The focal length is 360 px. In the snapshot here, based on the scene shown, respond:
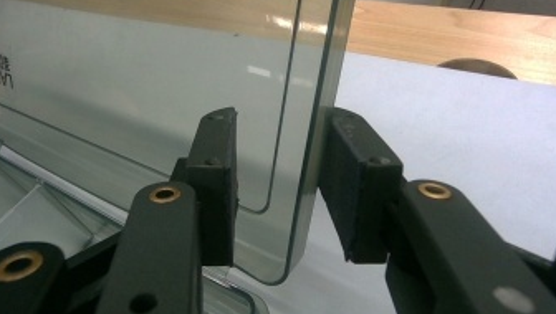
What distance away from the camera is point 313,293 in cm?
13.6

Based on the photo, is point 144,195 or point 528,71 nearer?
point 144,195

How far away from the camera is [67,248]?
0.490 feet

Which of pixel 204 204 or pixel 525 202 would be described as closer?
pixel 204 204

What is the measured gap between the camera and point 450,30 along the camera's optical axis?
10.31 inches

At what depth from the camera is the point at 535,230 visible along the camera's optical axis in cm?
14.0

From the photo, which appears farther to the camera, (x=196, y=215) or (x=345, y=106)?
(x=345, y=106)

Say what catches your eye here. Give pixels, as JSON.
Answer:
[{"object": "lid", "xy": [151, 73]}]

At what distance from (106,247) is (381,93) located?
0.167 m

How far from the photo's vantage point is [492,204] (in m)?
0.149

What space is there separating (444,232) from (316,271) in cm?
8.5

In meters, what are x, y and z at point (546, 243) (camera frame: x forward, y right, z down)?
(0.137, 0.096, 0.031)

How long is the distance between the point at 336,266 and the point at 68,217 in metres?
0.111

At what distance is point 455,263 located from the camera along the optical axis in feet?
0.185

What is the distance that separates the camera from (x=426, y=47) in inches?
9.98

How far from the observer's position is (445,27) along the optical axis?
26.5 cm

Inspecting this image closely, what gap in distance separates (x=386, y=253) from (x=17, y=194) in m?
0.176

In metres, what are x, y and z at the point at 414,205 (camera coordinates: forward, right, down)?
(0.070, 0.026, 0.009)
